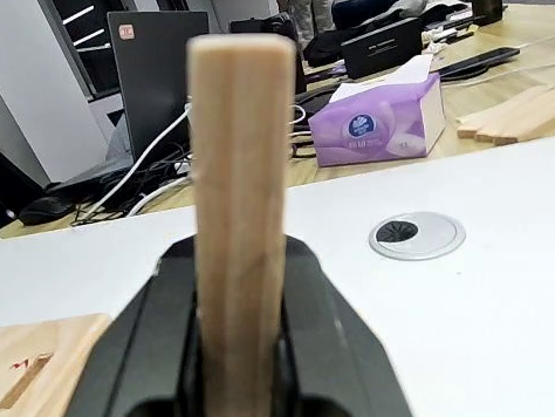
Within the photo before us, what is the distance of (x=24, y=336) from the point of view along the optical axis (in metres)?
0.218

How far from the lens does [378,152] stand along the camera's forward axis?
0.392 metres

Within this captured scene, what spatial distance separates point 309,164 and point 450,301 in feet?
0.938

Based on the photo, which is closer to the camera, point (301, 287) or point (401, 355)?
point (301, 287)

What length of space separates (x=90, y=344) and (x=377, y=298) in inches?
6.59

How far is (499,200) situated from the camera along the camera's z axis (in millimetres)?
259

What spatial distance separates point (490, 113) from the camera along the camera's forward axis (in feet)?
1.344

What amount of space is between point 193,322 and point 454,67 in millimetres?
717

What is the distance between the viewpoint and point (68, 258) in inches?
15.10

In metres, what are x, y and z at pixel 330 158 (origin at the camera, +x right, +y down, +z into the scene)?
(0.061, -0.058, 0.423)

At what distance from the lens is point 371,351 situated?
62 mm

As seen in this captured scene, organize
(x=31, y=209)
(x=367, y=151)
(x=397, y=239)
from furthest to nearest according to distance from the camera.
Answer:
(x=31, y=209) > (x=367, y=151) > (x=397, y=239)

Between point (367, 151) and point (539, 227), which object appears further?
point (367, 151)

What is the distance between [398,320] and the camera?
189mm

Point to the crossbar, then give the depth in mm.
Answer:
(239, 207), 56 mm

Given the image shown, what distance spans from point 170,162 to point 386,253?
42.9 centimetres

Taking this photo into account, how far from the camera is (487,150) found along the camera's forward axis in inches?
13.07

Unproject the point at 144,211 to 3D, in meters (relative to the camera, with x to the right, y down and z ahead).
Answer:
(-0.187, 0.004, 0.484)
